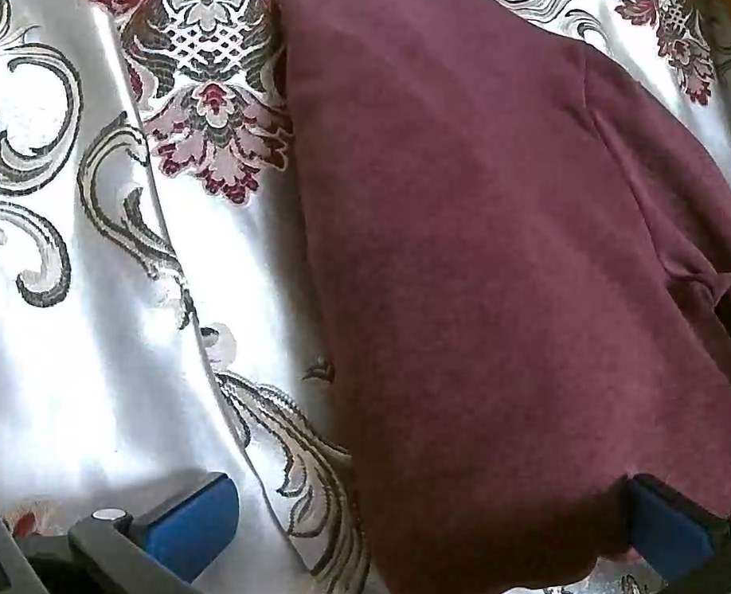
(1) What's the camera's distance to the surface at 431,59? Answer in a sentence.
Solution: The depth is 0.235 m.
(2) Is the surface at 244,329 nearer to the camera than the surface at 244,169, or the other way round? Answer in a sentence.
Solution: That would be the surface at 244,329.
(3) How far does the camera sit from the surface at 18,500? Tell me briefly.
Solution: About 0.133 m.
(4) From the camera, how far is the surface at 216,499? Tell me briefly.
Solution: Close to 0.133 m.
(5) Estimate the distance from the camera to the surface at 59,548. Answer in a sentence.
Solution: It's about 0.087 m away.
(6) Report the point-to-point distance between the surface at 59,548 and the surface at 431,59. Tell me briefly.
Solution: Just about 0.219 m.
